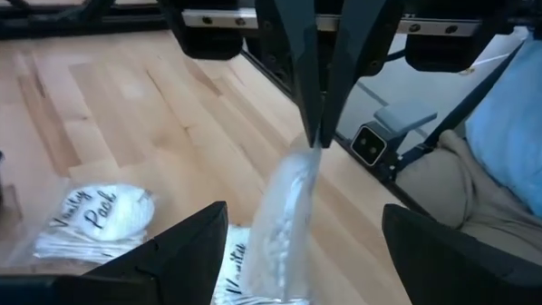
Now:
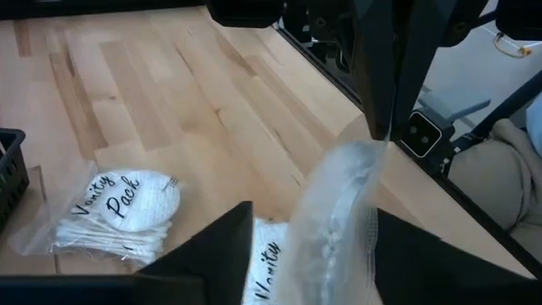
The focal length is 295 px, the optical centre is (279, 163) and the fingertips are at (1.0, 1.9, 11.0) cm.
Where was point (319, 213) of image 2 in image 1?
[275, 207]
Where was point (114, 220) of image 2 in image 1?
[92, 230]
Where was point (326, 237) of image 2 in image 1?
[281, 224]
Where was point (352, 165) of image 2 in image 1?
[298, 169]
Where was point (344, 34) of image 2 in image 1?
[287, 69]
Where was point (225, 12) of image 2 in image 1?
[192, 48]
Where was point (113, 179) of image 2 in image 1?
[90, 193]
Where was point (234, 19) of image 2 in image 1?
[200, 54]
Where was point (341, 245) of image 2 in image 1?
[292, 230]
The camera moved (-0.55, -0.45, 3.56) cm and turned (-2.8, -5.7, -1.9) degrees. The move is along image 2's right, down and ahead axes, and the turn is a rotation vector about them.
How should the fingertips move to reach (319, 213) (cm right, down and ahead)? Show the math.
Match in image 1: (275, 207)
Lens distortion: small
With the camera's turn undone = (275, 207) rotated by (2.8, 5.7, 1.9) degrees = (303, 193)
Parallax in y = 193 − 213 = -20 px
Pixels from centre = 193 − 163 = 30 px
Depth = (focal length × move down − pixels from centre × move ahead) / parallax = (295 × (-0.45) − 30 × 3.56) / (-20) = (-132.75 − 106.8) / (-20) = -239.55 / (-20) = 12.0 cm
Right of the camera = (x − centre x) × depth / focal length = (319 − 279) × 12.0 / 295 = 1.6 cm
Down from the camera = (y − centre y) × depth / focal length = (213 − 163) × 12.0 / 295 = 2.0 cm
From the fingertips = (right, down, depth) − fingertips = (1.6, 2.0, 12.0) − (1.0, 1.9, 11.0) = (0.6, 0.1, 1.0) cm
Would the fingertips close on that exact spot? maybe
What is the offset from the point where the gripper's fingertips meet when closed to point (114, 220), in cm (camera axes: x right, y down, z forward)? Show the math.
Match in image 1: (92, 230)
Lens distortion: small
With the camera's turn undone = (92, 230) rotated by (2.8, 5.7, 1.9) degrees = (131, 206)
Parallax in x = 131 − 114 = 17 px
Pixels from centre = 131 − 279 = -148 px
Depth = (focal length × move right − pixels from centre × move ahead) / parallax = (295 × (-0.55) − (-148) × 3.56) / 17 = (-162.25 − (-526.88)) / 17 = 364.63 / 17 = 21.4 cm
Right of the camera ≈ -12.1 cm
Down from the camera ≈ 4.2 cm
From the fingertips = (right, down, depth) − fingertips = (-12.1, 4.2, 21.4) − (1.0, 1.9, 11.0) = (-13.1, 2.3, 10.4) cm
Would the fingertips close on that exact spot? no
